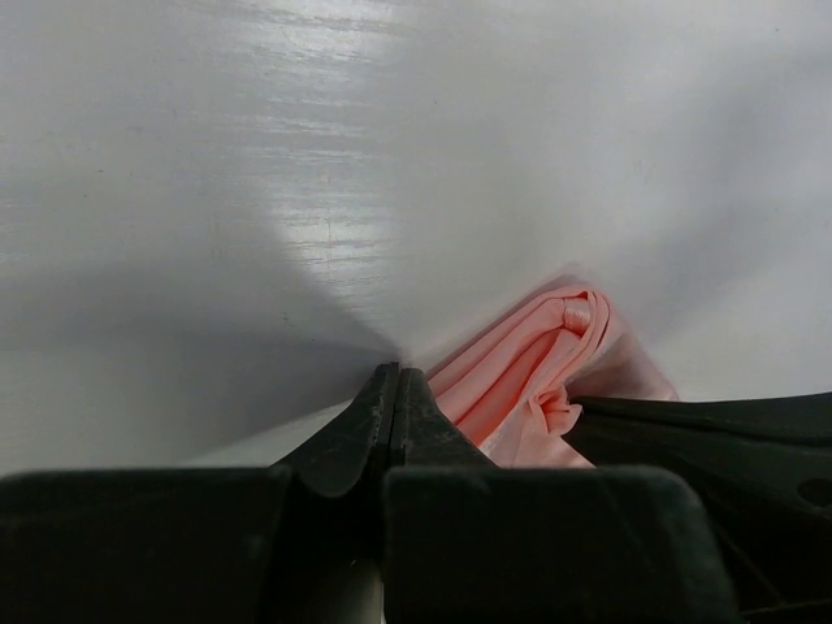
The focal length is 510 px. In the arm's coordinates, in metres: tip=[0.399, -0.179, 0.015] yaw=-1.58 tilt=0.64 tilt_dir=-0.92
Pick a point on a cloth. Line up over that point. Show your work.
Cloth: pixel (564, 345)
Spot straight below the gripper: (396, 371)
Offset right in the picture ≈ 0.058 m
Offset up in the picture ≈ -0.003 m
Picture right, in the arm's axes = (cos(yaw), sin(yaw)) = (cos(-1.58), sin(-1.58)) = (-0.009, -1.000)
Picture up, in the arm's axes = (-sin(yaw), cos(yaw)) = (1.000, -0.009)
Move = offset right * picture right + offset up * picture up = 0.058 * (-0.009, -1.000) + (-0.003) * (1.000, -0.009) = (-0.004, -0.058) m
New position = tip + move = (0.399, -0.179) + (-0.004, -0.058) = (0.395, -0.237) m
Distance to move = sqrt((-0.004)^2 + (-0.058)^2) = 0.058 m
Lined up before the move (within 0.02 m)? 0.058 >= 0.02, so no
